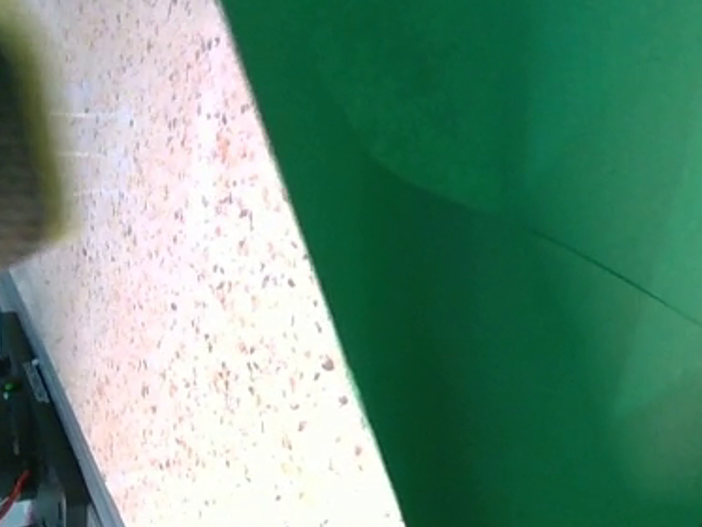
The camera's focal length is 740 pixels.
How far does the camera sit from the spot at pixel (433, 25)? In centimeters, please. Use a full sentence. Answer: From the viewpoint of this photo, the spot at pixel (433, 25) is 11 cm away.
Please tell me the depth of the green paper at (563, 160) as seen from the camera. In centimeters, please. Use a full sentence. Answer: The green paper at (563, 160) lies at roughly 9 cm from the camera.
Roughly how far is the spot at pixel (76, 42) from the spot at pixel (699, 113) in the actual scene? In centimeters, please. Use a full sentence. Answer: The distance from the spot at pixel (76, 42) to the spot at pixel (699, 113) is 28 cm.
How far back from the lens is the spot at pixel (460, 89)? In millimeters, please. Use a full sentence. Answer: From the lens, the spot at pixel (460, 89) is about 102 mm away.
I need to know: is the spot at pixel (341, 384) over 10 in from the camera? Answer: no
